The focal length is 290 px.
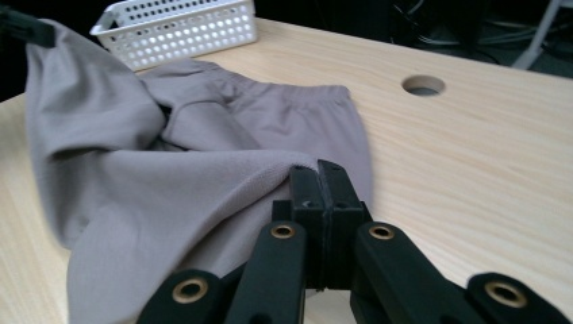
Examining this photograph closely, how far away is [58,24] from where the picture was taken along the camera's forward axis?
1.052 feet

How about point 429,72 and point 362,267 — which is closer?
point 362,267

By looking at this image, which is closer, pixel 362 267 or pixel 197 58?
pixel 362 267

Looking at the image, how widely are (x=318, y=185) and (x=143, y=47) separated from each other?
500 millimetres

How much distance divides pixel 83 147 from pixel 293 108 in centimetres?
21.1

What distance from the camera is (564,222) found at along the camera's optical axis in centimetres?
21.1

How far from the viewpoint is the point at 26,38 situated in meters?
0.31

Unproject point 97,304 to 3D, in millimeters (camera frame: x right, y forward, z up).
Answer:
(-128, 198, -97)

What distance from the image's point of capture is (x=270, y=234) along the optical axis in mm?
67

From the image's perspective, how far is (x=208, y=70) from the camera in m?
0.42

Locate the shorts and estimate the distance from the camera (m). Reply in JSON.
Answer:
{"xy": [168, 168], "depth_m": 0.206}

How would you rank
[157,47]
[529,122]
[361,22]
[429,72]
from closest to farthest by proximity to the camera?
[529,122] → [429,72] → [157,47] → [361,22]

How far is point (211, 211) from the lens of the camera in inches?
7.32

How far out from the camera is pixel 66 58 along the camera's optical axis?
30.5 cm

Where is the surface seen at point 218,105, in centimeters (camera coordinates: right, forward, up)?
(-7.3, 31.5, 6.0)

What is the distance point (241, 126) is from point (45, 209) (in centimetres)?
18.9

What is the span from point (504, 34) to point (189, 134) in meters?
2.11

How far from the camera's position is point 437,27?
182.8 centimetres
